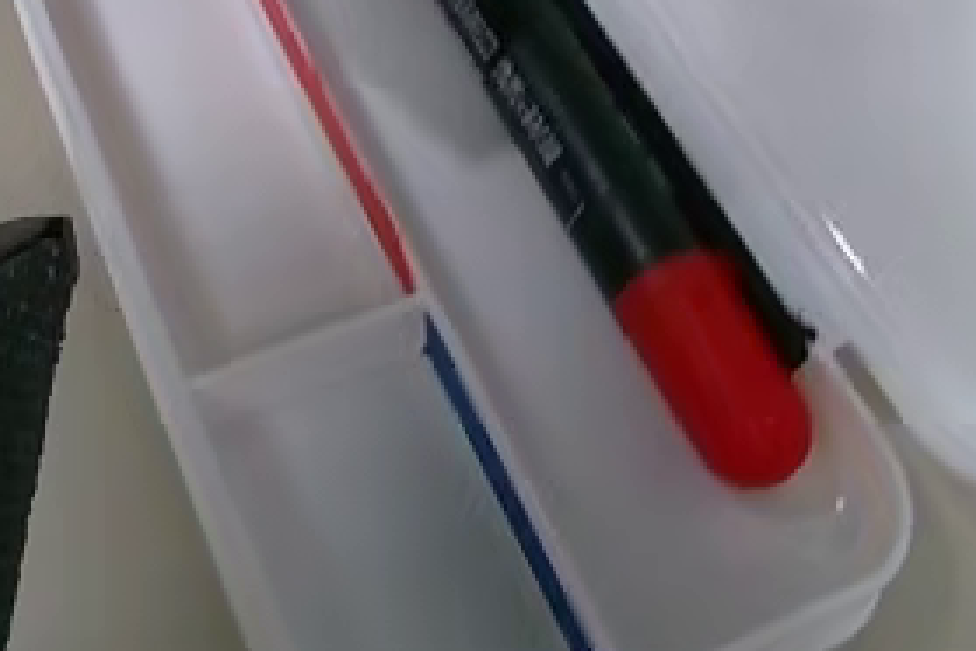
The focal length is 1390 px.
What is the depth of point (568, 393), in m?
0.212
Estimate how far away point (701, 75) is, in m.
0.219
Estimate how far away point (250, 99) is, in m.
0.242
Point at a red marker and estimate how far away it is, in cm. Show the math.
Pixel: (676, 292)
Opposite edges: (549, 194), (639, 140)
Apparent span = √((639 - 549)² + (194 - 140)²) = 105 px
Actual span ≈ 1.6 cm
Depth = focal length × actual span / apparent span = 1390 × 1.6 / 105 = 21.2 cm
